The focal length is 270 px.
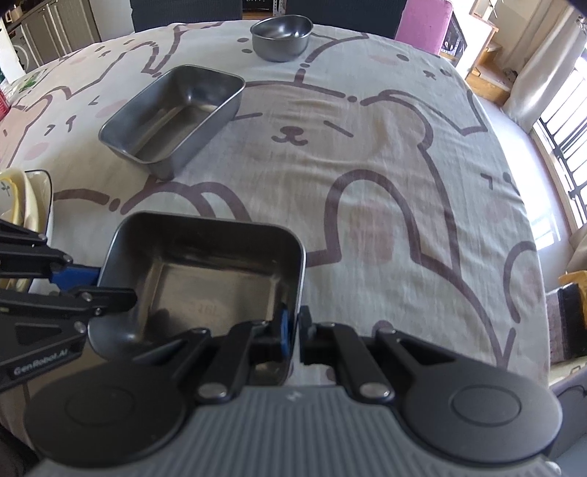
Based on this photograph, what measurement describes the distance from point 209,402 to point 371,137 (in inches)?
11.80

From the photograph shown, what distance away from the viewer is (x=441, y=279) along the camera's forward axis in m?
0.223

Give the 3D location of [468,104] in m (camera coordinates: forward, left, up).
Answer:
(0.345, -0.298, 0.247)

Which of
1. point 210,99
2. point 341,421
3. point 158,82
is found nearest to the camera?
point 341,421

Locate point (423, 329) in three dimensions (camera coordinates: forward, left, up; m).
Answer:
(0.205, -0.110, -0.068)

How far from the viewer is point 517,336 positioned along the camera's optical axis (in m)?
0.205

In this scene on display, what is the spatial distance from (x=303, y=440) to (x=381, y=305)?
0.183 m

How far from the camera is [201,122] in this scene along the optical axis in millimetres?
214

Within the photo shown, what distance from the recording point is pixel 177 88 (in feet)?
0.859

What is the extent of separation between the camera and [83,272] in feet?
0.465

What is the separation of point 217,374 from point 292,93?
1.082 ft

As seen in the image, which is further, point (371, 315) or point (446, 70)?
point (446, 70)

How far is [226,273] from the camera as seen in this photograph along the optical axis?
18.4cm

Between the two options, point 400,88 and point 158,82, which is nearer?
point 158,82

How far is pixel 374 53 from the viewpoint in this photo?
36.9cm

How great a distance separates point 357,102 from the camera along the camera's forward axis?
1.000 feet

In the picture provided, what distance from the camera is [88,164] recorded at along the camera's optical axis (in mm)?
243

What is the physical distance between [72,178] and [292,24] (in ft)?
1.308

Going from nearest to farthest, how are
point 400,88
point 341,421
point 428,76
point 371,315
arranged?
point 341,421, point 371,315, point 400,88, point 428,76

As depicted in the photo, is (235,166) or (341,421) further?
(235,166)

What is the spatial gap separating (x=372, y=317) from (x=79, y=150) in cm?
38.3

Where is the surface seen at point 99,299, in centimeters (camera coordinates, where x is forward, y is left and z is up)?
(13.5, 12.0, -3.1)

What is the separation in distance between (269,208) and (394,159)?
0.488 feet
